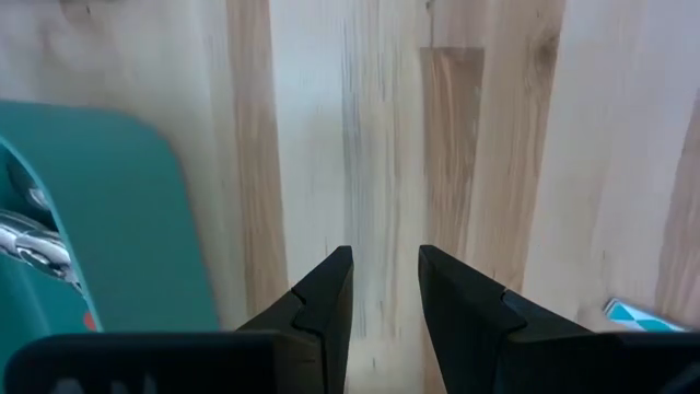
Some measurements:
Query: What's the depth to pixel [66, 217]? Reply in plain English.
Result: The depth of pixel [66, 217] is 13 cm.
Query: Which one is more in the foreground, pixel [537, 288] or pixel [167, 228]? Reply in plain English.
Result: Between pixel [167, 228] and pixel [537, 288], the nearer to the camera turns out to be pixel [167, 228].
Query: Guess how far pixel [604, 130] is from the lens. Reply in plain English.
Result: Along the camera's viewing axis, pixel [604, 130] is 22 cm out.
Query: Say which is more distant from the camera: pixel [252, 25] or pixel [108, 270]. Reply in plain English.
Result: From the camera's viewpoint, the farther of pixel [252, 25] and pixel [108, 270] is pixel [252, 25].
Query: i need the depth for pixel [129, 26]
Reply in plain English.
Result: Along the camera's viewing axis, pixel [129, 26] is 22 cm out.
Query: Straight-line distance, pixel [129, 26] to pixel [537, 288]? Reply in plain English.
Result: In the real scene, pixel [129, 26] and pixel [537, 288] are separated by 33 cm, point to point.
